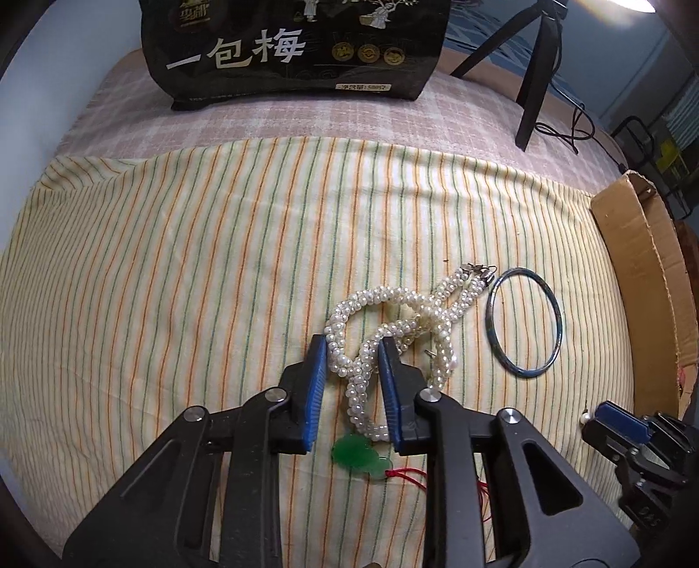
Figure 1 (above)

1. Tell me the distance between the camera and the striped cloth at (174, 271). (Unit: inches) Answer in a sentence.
In this image, the depth of the striped cloth at (174, 271) is roughly 4.9 in.
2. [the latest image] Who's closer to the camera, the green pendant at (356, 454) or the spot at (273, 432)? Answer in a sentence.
Comparing the green pendant at (356, 454) and the spot at (273, 432), the smaller distance from the camera belongs to the spot at (273, 432).
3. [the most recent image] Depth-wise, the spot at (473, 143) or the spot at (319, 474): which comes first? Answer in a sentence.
Of the spot at (473, 143) and the spot at (319, 474), the one in front from the camera's view is the spot at (319, 474).
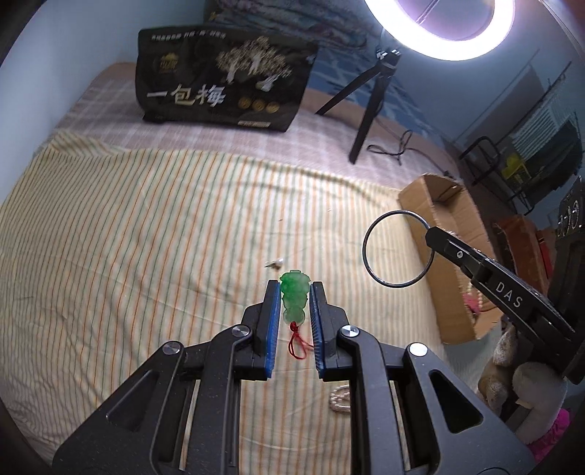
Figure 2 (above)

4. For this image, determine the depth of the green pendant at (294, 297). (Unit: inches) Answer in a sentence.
The camera sees the green pendant at (294, 297) at a depth of 4.6 in.
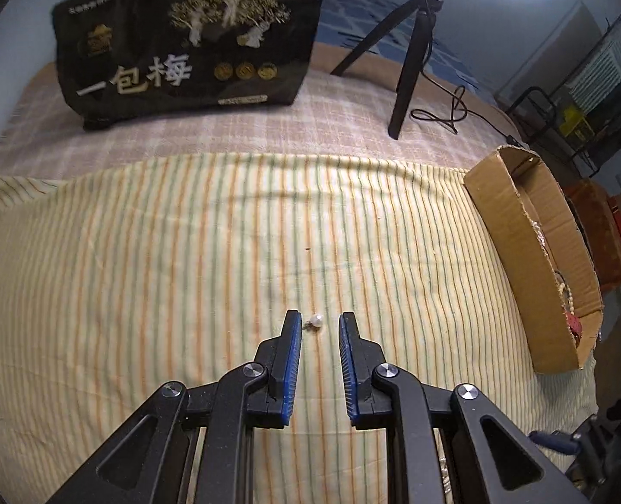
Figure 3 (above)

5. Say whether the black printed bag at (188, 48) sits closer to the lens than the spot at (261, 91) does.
Yes
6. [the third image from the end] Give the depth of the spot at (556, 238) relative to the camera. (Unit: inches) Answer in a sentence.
Looking through the camera, the spot at (556, 238) is about 6.6 in away.
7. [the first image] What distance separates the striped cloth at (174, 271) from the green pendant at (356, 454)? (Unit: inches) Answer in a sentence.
Going straight from the striped cloth at (174, 271) to the green pendant at (356, 454) covers 5.2 in.
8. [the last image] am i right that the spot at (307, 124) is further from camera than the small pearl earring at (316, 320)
Yes
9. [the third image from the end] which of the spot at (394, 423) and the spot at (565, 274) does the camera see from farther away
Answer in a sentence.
Of the pair the spot at (394, 423) and the spot at (565, 274), the one farther out is the spot at (565, 274).
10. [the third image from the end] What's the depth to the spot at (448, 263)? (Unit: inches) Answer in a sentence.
The distance from the camera to the spot at (448, 263) is 5.8 in.
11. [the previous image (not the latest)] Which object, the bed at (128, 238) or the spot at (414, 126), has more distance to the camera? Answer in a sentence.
Given the bed at (128, 238) and the spot at (414, 126), the farther one from the lens is the spot at (414, 126).
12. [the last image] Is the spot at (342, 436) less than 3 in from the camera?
No
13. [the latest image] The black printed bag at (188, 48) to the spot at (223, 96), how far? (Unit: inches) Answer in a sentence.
The direct distance between the black printed bag at (188, 48) and the spot at (223, 96) works out to 2.4 in.
